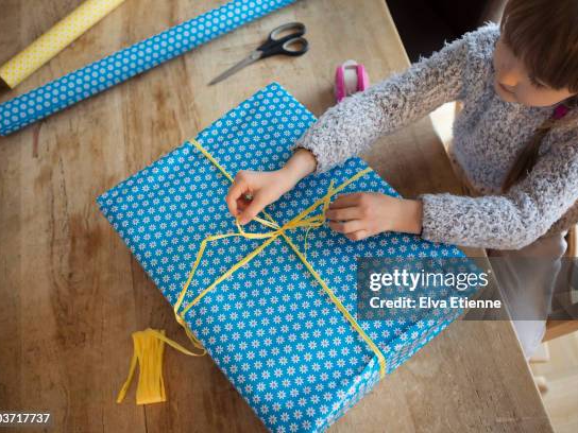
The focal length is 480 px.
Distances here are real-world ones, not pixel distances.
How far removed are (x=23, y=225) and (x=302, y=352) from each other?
1.81ft

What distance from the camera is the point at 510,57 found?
601 millimetres

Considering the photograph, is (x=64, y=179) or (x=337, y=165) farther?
(x=64, y=179)

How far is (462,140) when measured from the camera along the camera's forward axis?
85 centimetres

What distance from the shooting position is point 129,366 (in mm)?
707

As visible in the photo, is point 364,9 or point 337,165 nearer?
point 337,165

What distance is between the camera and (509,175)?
76 cm

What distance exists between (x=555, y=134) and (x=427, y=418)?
435 mm

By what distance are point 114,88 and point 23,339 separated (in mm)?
474

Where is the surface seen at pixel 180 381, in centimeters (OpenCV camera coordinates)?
(-15, 23, 69)

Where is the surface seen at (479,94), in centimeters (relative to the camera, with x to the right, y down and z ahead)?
(29, -19, 74)

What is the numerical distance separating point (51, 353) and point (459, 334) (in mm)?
601

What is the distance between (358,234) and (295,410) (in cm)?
22

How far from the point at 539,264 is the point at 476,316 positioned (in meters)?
0.28

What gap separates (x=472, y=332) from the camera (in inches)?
26.8

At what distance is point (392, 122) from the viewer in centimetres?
74

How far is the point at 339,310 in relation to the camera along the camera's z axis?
590mm

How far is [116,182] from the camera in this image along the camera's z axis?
850 mm

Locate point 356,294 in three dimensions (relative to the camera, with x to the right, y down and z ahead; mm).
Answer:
(84, 97, 596)

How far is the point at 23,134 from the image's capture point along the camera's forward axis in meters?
0.91

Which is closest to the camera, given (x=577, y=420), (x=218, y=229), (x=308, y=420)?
(x=308, y=420)

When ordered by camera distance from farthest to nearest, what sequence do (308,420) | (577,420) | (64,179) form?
(577,420), (64,179), (308,420)
